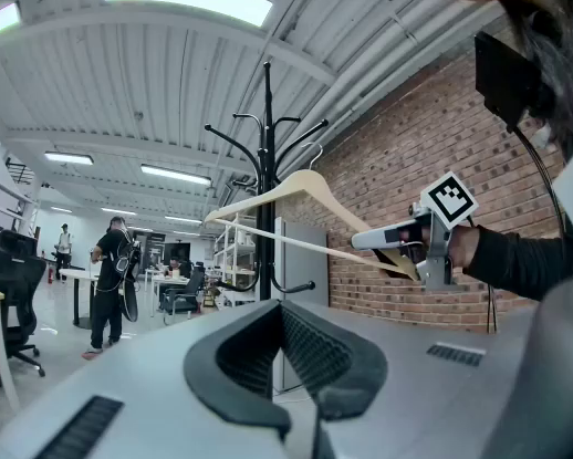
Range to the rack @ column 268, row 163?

0.487 m

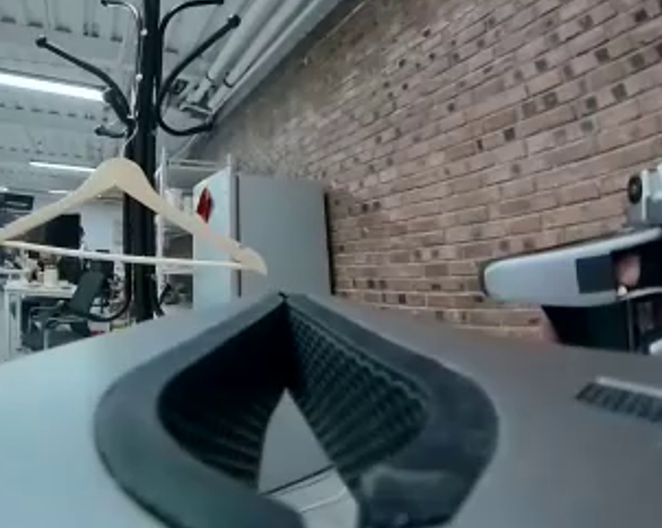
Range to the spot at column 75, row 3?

1.416 m

